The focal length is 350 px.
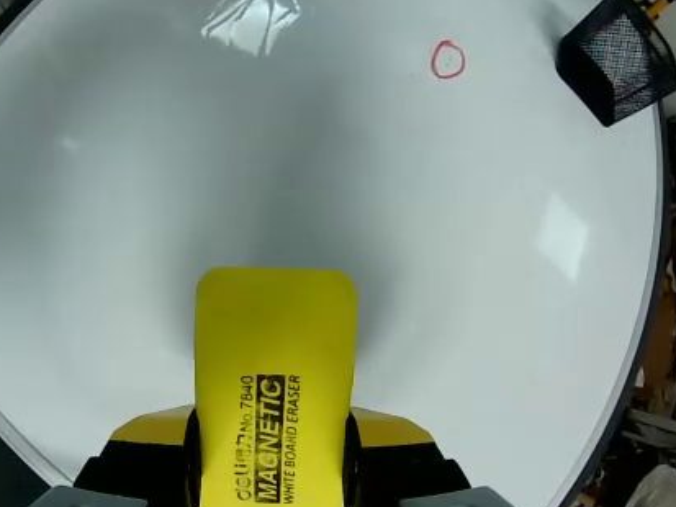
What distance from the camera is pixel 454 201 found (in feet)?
0.590

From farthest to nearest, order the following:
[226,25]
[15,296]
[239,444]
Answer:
[226,25] → [15,296] → [239,444]

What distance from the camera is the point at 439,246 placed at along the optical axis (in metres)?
0.175

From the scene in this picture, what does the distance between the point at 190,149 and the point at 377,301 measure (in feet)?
0.391

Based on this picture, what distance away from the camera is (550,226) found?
0.193m

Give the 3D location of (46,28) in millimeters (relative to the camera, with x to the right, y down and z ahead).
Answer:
(-204, -176, 145)

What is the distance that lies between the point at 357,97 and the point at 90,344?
0.631 feet

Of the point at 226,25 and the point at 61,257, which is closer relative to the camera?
the point at 61,257

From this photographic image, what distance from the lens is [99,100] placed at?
5.87 inches

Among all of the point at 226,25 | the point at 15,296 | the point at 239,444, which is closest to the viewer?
the point at 239,444

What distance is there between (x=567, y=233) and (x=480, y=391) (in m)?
0.119

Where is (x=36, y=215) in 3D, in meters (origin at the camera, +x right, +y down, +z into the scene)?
(-0.162, -0.023, 0.135)

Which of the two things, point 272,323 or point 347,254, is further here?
point 347,254

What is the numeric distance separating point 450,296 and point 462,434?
0.257 ft

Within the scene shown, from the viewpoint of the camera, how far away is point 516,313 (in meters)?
0.180

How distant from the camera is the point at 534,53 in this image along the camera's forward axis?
0.217 metres

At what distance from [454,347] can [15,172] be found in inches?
10.68

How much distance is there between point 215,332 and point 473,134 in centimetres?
18.0

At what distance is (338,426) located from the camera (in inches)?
3.55

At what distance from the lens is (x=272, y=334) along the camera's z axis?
0.092 metres

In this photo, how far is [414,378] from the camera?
0.164 metres

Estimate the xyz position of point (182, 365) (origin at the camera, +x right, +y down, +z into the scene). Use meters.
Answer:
(-0.071, 0.053, 0.144)

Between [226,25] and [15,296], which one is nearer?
[15,296]
